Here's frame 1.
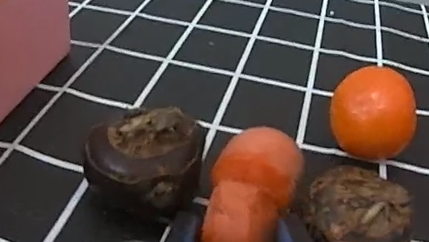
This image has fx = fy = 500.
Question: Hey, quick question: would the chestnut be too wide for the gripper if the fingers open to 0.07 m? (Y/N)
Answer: N

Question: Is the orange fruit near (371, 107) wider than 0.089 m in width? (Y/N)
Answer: N

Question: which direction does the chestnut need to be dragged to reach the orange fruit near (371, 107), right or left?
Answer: Right

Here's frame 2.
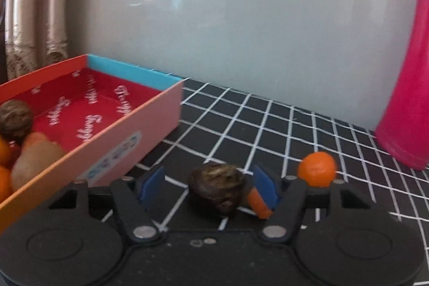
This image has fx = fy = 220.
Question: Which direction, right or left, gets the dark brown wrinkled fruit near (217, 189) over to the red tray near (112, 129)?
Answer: Left

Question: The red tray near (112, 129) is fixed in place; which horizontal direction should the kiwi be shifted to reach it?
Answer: Right

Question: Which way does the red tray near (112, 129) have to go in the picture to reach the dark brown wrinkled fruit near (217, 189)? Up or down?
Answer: Down

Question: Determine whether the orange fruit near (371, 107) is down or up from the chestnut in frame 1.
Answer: Up

